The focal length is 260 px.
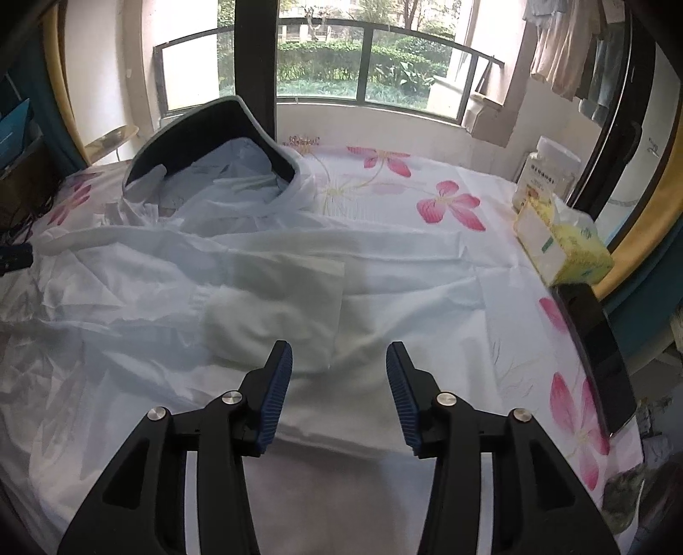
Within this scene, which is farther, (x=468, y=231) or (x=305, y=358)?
(x=468, y=231)

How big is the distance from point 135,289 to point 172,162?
0.205m

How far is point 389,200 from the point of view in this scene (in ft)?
0.885

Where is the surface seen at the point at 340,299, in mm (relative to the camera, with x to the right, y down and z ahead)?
(0, 10, 172)

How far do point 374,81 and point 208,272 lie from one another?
1.807m

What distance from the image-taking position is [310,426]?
0.124 metres

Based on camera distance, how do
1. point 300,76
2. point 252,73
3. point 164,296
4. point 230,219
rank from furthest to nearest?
1. point 300,76
2. point 252,73
3. point 230,219
4. point 164,296

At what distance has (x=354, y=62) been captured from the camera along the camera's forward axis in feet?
4.099

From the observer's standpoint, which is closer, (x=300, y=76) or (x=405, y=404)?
(x=405, y=404)

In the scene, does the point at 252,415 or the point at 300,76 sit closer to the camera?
the point at 252,415

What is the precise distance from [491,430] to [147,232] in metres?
0.297

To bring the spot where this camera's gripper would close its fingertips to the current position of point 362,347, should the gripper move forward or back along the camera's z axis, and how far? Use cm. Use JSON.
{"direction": "forward", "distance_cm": 2.3}

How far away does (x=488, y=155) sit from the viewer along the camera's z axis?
1.545 meters

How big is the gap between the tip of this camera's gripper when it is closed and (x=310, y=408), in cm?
3.5

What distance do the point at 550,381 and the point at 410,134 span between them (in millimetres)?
1787

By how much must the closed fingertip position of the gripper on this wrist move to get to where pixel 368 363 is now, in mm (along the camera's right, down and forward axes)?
(15, 10, 17)

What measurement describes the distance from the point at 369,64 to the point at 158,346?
1850mm

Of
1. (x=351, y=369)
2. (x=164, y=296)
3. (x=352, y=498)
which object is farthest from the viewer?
(x=164, y=296)

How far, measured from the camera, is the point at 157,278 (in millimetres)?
176

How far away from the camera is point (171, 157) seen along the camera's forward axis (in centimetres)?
26.8

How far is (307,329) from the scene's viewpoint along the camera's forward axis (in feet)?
0.515

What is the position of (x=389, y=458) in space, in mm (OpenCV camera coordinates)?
(26, 91, 114)

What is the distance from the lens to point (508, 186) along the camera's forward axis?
33.1cm

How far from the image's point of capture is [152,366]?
0.440 ft

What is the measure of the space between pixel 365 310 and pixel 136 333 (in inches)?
6.44

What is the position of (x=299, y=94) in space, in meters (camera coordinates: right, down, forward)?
(-0.274, -1.274, 1.435)

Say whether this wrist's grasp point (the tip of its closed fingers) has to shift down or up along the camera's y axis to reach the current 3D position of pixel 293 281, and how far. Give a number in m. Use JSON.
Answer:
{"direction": "up", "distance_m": 0.037}
